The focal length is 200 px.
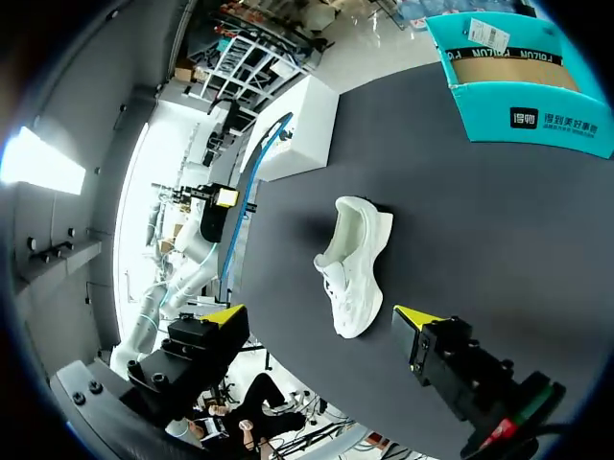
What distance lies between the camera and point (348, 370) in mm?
412

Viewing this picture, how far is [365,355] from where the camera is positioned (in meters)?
0.393

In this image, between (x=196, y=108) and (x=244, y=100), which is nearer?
(x=196, y=108)

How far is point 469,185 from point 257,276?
79.1 cm

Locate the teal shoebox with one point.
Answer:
(528, 86)

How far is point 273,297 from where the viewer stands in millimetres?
691

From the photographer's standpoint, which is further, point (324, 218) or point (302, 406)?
point (302, 406)

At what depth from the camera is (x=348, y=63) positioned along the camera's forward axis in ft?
6.048

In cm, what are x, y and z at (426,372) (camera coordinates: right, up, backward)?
(4.5, -5.8, -6.2)

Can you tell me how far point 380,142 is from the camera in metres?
0.454

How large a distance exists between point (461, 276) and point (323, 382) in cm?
45.2

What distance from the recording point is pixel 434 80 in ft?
1.117

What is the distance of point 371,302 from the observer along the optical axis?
0.382 metres

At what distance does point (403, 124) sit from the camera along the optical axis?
0.409 metres

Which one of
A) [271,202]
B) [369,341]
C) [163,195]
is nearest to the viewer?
[369,341]

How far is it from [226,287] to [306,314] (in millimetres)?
901

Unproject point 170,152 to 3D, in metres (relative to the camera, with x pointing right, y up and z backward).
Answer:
(-3.386, 1.874, -3.316)

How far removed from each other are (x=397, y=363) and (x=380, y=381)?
68 millimetres
